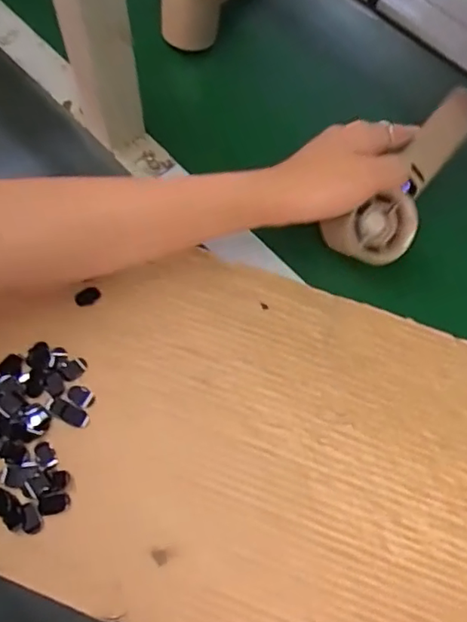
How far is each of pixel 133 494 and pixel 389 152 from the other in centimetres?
31.1

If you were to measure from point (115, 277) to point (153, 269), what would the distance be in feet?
0.102

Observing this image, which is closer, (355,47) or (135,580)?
(135,580)

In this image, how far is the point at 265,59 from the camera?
0.622 meters

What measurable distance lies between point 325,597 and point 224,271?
0.246 metres

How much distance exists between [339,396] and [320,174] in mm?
163

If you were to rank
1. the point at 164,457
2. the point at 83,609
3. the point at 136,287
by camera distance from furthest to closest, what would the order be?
1. the point at 136,287
2. the point at 164,457
3. the point at 83,609

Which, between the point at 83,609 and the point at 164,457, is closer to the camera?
the point at 83,609

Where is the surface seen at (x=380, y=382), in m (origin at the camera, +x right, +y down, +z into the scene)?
(0.109, 0.053, 0.421)

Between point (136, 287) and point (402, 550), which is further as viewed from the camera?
point (136, 287)

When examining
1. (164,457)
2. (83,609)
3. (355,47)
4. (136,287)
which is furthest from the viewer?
(355,47)

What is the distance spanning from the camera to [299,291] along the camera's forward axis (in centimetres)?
45.8

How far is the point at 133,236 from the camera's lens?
398 mm

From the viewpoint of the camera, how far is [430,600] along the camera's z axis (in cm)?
36.3

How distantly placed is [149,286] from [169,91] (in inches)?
11.63

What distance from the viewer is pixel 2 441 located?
0.401 m

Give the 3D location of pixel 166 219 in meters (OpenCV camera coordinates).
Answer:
(-0.047, -0.064, 0.399)

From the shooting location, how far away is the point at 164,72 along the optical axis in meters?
0.616

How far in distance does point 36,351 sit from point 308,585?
0.252 metres

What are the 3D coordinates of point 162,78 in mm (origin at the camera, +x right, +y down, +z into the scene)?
(-77, -254, 624)

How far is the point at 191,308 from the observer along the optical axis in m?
0.449

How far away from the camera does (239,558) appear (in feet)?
1.229

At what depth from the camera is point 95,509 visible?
0.386 metres
